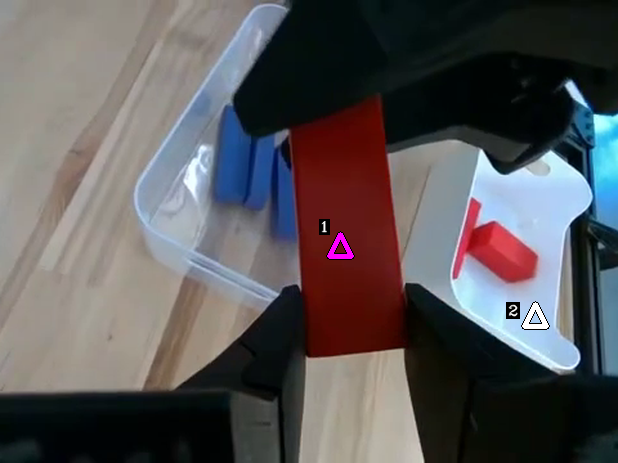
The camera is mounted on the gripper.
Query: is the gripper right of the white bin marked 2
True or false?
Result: False
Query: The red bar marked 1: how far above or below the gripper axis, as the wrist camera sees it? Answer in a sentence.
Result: Relative to where the jaws point in the wrist view, the red bar marked 1 is 0.017 m up.
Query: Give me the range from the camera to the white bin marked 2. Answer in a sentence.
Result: The range from the camera to the white bin marked 2 is 0.382 m.
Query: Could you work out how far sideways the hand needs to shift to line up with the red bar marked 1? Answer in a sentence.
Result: The horizontal offset in the image from the tool tip to the red bar marked 1 is 0.003 m to the left.
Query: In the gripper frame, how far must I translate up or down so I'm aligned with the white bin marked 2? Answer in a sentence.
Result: In gripper coordinates, the vertical delta from the gripper's pointing axis to the white bin marked 2 is 0.150 m down.
